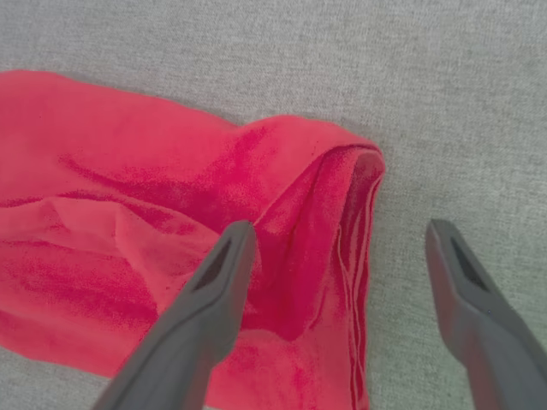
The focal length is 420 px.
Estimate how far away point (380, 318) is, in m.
0.159
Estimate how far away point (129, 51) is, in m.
0.214
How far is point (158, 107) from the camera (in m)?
0.184
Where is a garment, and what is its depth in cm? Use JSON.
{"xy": [12, 201], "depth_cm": 18.3}
